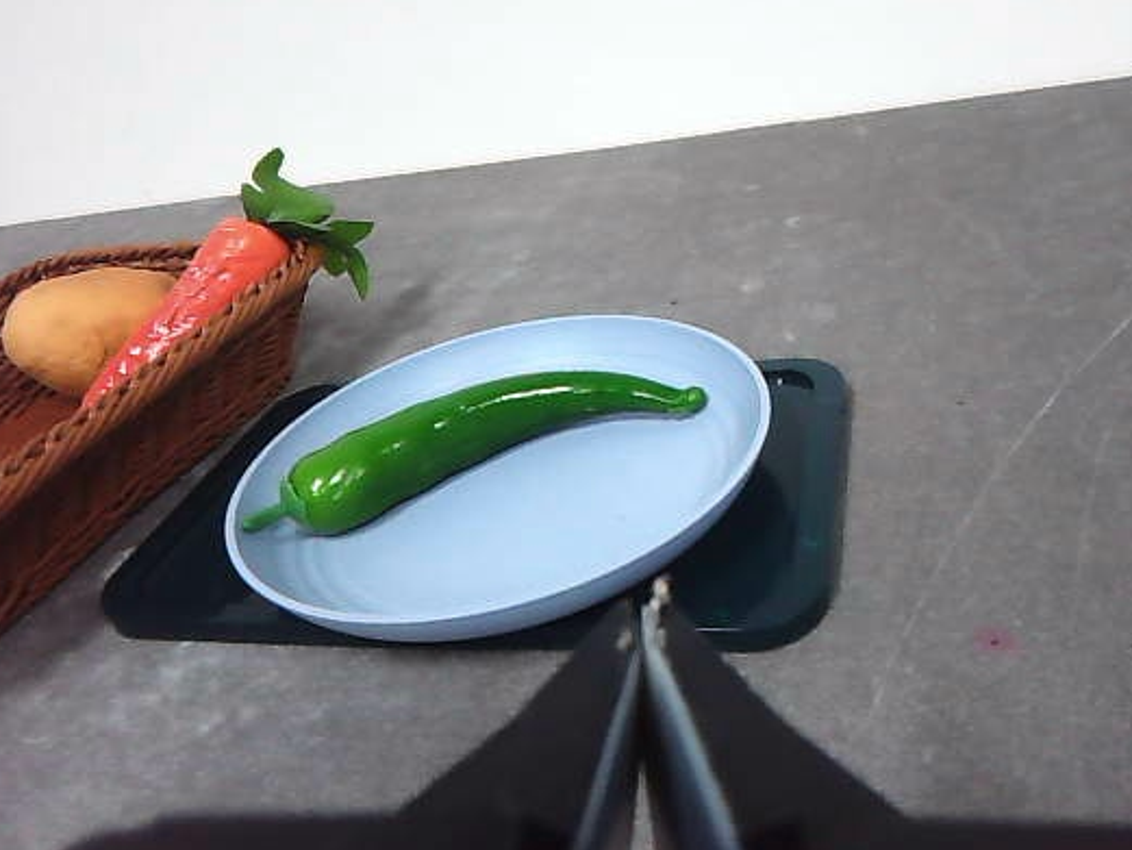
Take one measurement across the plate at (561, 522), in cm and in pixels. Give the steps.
Actual size ≈ 18.8 cm
Edge pixels: (235, 568), (767, 391)
Apparent size = √((767 − 235)² + (568 − 391)²) = 561 px
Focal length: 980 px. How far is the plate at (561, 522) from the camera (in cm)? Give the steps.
Depth = focal length × actual size ÷ apparent size = 980 × 18.8 ÷ 561 = 32.8 cm
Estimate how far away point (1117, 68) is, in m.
0.655
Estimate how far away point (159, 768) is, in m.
0.295
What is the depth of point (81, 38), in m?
0.775
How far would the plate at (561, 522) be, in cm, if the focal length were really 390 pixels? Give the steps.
Depth = focal length × actual size ÷ apparent size = 390 × 18.8 ÷ 561 = 13.1 cm
